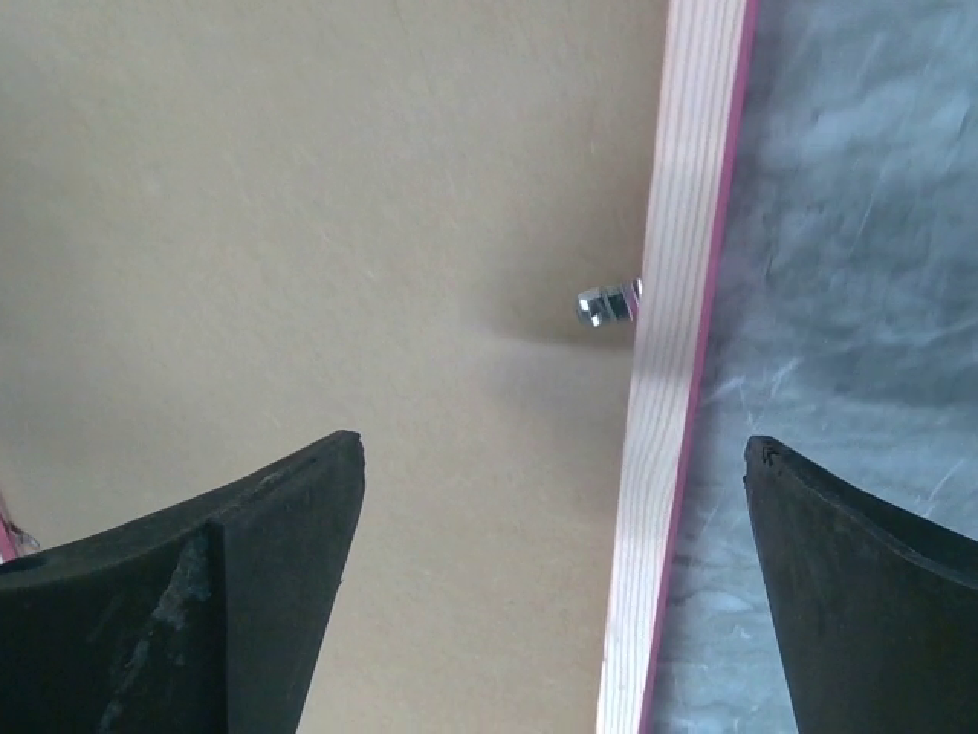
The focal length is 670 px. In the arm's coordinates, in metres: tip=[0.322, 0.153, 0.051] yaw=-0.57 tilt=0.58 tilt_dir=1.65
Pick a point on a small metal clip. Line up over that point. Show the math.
Small metal clip: pixel (607, 305)
Spot straight below the gripper: (612, 374)
Offset right in the picture ≈ -0.001 m
Offset up in the picture ≈ 0.021 m
Picture right, in the arm's axes = (cos(yaw), sin(yaw)) = (cos(-0.57), sin(-0.57)) = (0.842, -0.540)
Picture up, in the arm's axes = (-sin(yaw), cos(yaw)) = (0.540, 0.842)
Move = offset right × picture right + offset up × picture up = -0.001 × (0.842, -0.540) + 0.021 × (0.540, 0.842) = (0.010, 0.018) m
Goal = tip + move = (0.322, 0.153) + (0.010, 0.018) = (0.332, 0.171) m
Distance to move = √(0.010² + 0.018²) = 0.021 m
Lined up already (within 0.02 m)? 0.021 ≥ 0.02, so no
